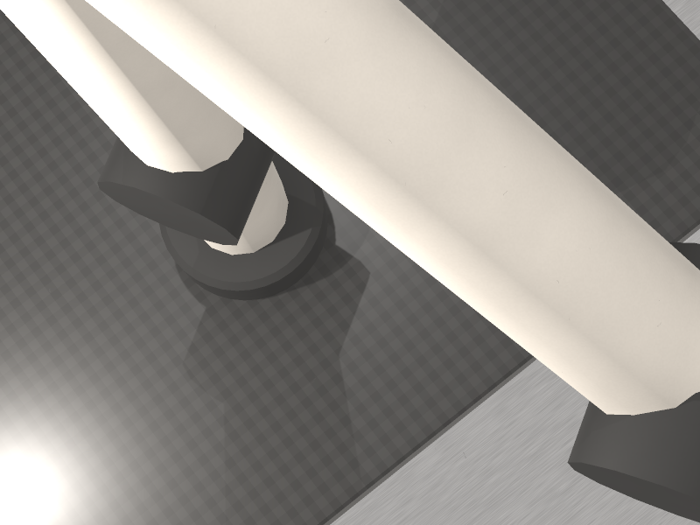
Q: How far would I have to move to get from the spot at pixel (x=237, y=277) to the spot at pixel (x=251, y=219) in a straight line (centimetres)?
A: 6.1 cm
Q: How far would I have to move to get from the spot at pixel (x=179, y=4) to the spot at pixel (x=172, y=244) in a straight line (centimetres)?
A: 42.5 cm
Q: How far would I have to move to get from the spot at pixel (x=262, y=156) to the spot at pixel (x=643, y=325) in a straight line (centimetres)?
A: 26.8 cm
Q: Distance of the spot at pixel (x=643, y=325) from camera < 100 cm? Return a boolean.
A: true
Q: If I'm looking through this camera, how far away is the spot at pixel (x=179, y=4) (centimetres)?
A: 33.7 cm
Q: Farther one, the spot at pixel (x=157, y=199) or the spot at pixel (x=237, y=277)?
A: the spot at pixel (x=237, y=277)
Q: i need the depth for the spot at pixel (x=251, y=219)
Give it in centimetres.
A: 69.6 cm
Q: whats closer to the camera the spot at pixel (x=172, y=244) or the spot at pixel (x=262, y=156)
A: the spot at pixel (x=262, y=156)
